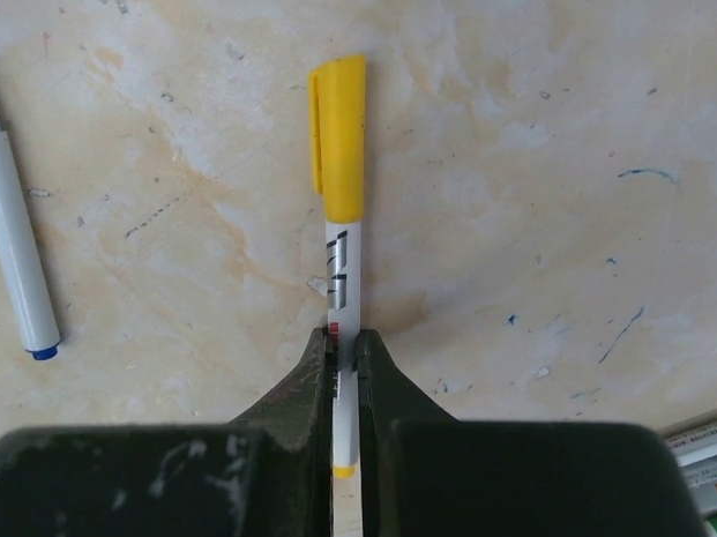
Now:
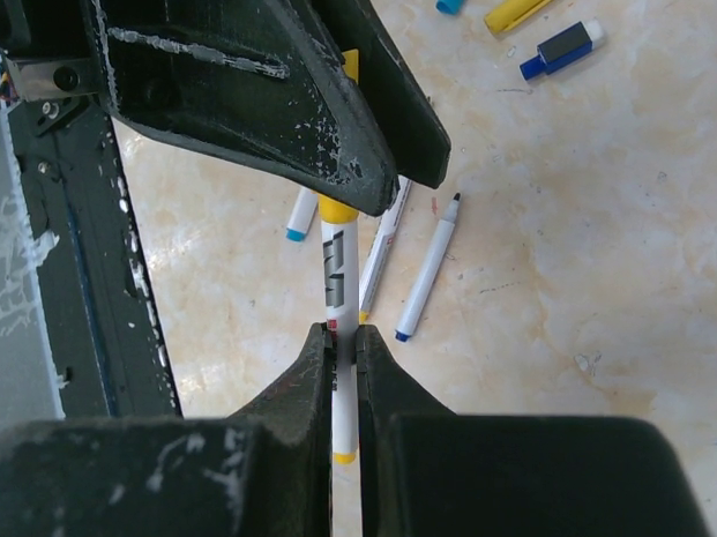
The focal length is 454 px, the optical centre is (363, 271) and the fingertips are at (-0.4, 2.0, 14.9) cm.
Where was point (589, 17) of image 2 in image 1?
out of view
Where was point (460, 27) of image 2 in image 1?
out of view
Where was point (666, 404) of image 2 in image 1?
[442, 300]
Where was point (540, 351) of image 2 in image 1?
[258, 292]
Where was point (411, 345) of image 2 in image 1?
[70, 352]
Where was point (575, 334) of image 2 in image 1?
[295, 250]
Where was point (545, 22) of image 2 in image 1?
out of view
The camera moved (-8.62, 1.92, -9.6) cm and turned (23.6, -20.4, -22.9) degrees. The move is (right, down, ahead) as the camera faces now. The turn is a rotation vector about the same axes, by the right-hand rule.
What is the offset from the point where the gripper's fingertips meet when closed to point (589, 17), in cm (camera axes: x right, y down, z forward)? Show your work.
Same point in image 1: out of view, so can't triangulate
Estimated depth ≈ 22.9 cm
Right of the camera ≈ 11.6 cm
Down from the camera ≈ -13.0 cm
From the fingertips = (right, down, depth) - fingertips = (11.6, -13.0, 22.9) - (-0.4, 2.0, 14.9) = (12.0, -15.0, 8.0) cm
Is that point where the fingertips would close? no
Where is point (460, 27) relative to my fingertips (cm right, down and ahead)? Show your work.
Same point in image 1: out of view, so can't triangulate
Estimated depth ≈ 25.6 cm
Right of the camera ≈ 5.5 cm
Down from the camera ≈ -14.0 cm
From the fingertips = (right, down, depth) - fingertips = (5.5, -14.0, 25.6) - (-0.4, 2.0, 14.9) = (5.9, -16.0, 10.7) cm
Is that point where the fingertips would close? no
